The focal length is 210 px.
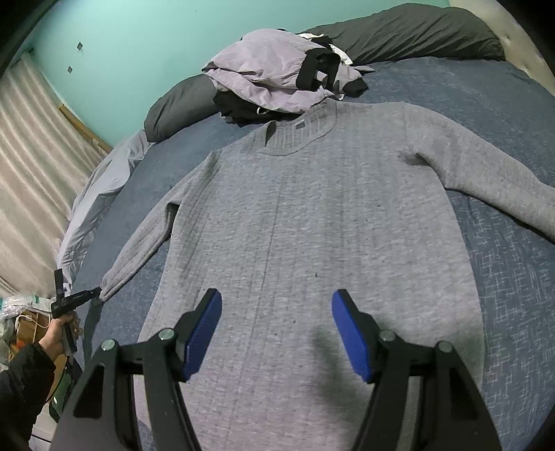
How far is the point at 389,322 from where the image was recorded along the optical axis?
16.5 cm

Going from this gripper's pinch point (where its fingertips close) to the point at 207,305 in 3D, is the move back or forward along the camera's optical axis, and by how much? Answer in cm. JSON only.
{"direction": "back", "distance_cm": 3.3}

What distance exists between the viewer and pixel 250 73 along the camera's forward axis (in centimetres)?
44.6

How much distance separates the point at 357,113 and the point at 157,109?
1.062 meters

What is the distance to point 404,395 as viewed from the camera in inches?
1.66

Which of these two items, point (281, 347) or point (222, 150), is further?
point (222, 150)

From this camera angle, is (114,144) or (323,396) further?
(114,144)

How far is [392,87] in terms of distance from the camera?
0.385 meters

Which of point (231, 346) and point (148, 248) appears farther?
point (148, 248)

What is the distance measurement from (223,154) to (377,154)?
0.348 m

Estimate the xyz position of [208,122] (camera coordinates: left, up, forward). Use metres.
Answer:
(0.291, 0.486, 0.777)

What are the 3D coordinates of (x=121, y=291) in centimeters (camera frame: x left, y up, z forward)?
(37.1, -12.9, 39.8)

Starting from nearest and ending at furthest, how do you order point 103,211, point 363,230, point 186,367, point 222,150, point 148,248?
point 186,367
point 363,230
point 148,248
point 222,150
point 103,211

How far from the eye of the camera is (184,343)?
0.229 ft

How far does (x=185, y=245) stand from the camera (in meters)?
0.353

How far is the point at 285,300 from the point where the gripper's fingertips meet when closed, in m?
0.105

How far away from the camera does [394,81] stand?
39.9 centimetres

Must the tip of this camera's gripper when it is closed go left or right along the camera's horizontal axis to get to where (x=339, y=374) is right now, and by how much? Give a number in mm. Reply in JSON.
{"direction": "right", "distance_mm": 56}

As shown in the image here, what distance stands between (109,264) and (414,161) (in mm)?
777

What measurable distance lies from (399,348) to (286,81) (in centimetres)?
54.9

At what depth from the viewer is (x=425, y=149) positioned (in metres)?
0.224

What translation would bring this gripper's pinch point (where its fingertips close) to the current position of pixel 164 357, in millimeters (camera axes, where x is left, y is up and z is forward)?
(41, -7, -69)

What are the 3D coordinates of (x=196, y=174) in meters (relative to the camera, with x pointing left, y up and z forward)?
(0.189, 0.147, 0.464)

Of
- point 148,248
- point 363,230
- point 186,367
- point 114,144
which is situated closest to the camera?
point 186,367

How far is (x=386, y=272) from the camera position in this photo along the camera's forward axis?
19.2 centimetres

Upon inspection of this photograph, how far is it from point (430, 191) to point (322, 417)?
0.871 feet

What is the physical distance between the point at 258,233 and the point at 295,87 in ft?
1.248
